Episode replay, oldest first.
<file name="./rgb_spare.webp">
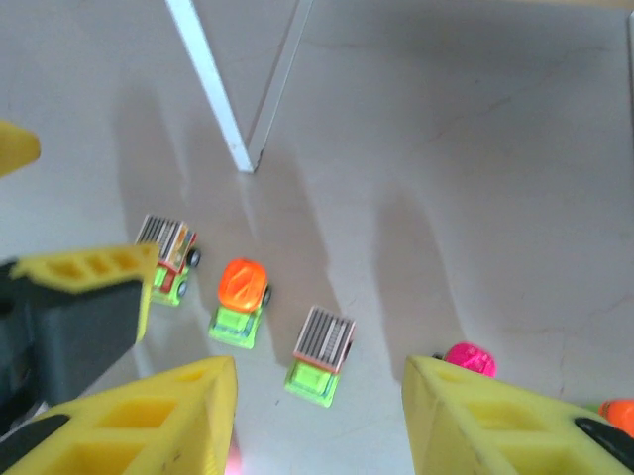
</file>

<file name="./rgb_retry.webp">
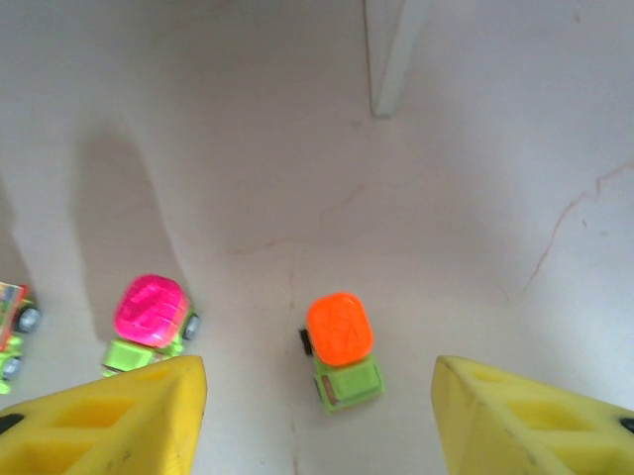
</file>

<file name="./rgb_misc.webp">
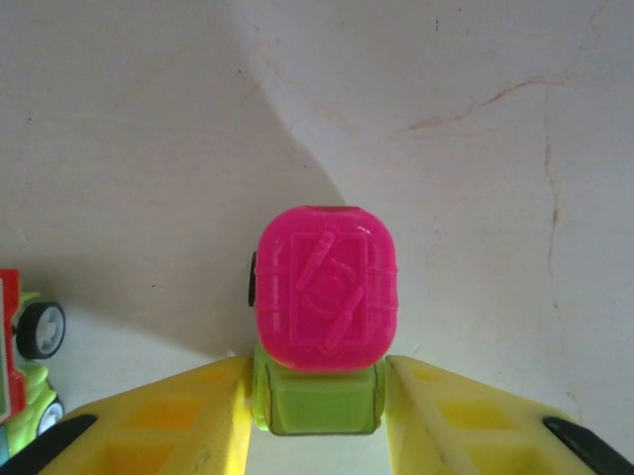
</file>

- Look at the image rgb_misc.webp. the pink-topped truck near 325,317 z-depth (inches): 2.5
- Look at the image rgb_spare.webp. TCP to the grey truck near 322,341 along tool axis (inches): 3.7
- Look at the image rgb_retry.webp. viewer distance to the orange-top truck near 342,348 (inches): 6.2
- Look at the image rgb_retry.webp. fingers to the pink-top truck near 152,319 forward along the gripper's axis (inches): 2.3
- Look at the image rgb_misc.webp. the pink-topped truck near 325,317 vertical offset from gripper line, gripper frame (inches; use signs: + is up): 1.3
